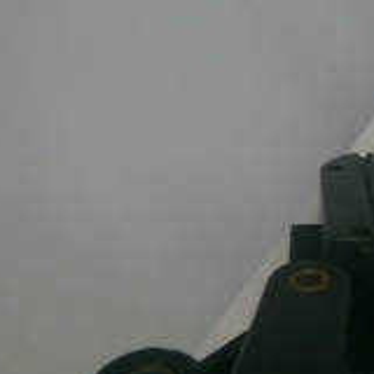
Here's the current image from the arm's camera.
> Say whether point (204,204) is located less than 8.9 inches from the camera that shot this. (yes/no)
yes
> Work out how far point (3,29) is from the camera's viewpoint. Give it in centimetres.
18.2 centimetres
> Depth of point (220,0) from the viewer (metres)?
0.167 metres
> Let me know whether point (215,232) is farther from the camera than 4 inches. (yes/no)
yes
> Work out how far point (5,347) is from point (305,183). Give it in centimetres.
9.4 centimetres
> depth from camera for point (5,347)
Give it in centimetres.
15.6 centimetres
